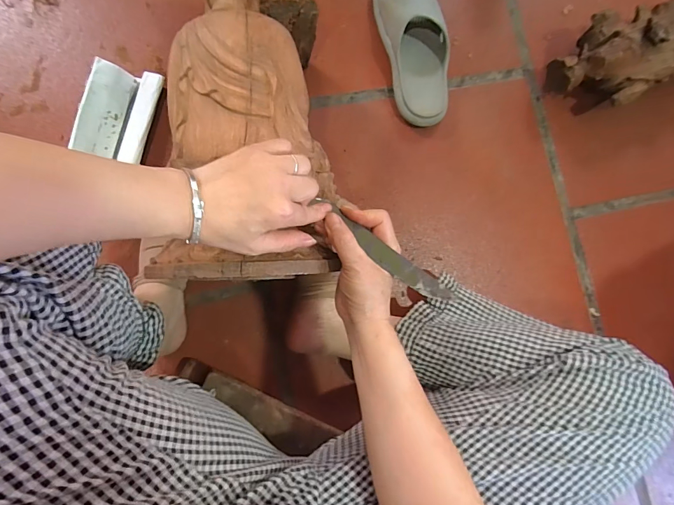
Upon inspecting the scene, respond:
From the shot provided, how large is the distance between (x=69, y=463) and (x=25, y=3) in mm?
693

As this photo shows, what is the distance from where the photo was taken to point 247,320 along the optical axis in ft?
1.844

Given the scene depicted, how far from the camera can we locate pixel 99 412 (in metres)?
0.218

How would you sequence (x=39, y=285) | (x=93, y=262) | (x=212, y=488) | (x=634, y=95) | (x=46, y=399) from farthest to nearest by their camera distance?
(x=634, y=95) → (x=93, y=262) → (x=212, y=488) → (x=39, y=285) → (x=46, y=399)

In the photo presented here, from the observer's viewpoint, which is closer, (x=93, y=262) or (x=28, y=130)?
(x=93, y=262)

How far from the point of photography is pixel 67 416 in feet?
0.654

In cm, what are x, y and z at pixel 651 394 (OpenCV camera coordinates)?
(33.4, 15.1, 42.1)

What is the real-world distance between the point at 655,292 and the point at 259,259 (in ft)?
2.263

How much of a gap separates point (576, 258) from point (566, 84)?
281 millimetres

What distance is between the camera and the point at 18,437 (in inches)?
6.96

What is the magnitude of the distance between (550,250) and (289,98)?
490 millimetres

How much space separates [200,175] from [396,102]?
41.5 cm

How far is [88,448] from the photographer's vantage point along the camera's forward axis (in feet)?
0.684

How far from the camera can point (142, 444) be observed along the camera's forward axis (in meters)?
0.244

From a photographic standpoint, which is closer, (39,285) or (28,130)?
(39,285)

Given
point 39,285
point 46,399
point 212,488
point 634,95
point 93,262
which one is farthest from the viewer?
point 634,95

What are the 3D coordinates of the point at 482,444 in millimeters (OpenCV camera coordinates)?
(149, 198, 403)

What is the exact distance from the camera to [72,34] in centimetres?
55.4

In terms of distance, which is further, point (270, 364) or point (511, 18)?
point (511, 18)

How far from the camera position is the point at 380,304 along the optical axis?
0.376 meters

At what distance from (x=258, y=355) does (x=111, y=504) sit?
13.47 inches

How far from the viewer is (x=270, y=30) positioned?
38.4 centimetres

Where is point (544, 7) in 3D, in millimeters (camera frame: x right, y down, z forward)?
(370, -440, 670)
